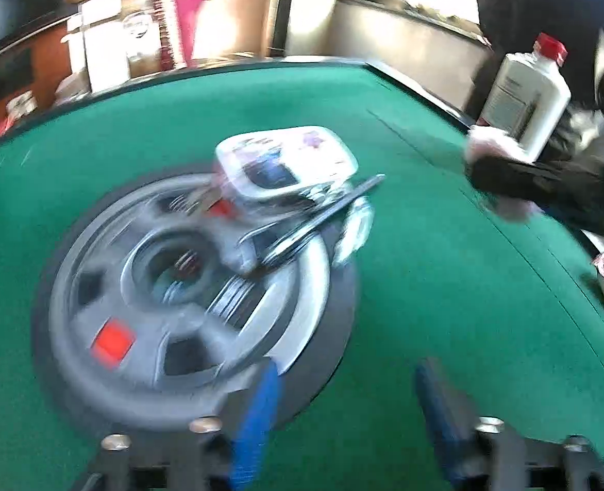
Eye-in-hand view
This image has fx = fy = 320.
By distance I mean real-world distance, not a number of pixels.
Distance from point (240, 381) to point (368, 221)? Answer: roughly 15.0 cm
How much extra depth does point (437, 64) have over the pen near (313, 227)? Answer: roughly 94.6 cm
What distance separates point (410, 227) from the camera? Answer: roughly 24.1 cm
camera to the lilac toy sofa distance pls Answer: I don't see a lilac toy sofa.
